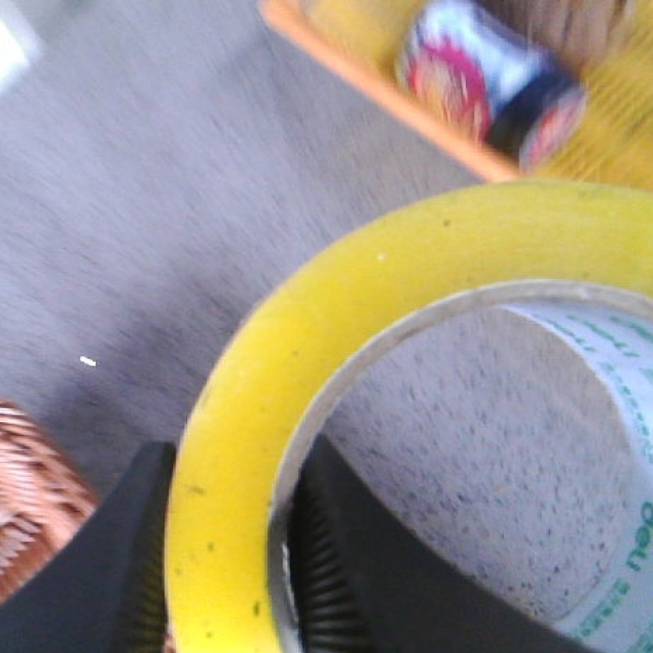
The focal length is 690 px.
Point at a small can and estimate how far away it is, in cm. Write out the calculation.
Position in the image: (494, 85)
Edge pixels: (413, 29), (569, 135)
Apparent span = √((569 - 413)² + (135 - 29)²) = 189 px
Actual span ≈ 9.3 cm
Depth = focal length × actual span / apparent span = 690 × 9.3 / 189 = 34.0 cm
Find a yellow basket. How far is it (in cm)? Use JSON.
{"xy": [635, 140], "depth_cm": 33.5}
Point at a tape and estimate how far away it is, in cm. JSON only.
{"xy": [612, 246], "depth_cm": 9.6}
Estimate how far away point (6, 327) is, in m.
0.419
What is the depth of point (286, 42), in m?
0.440
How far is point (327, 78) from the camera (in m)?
0.420
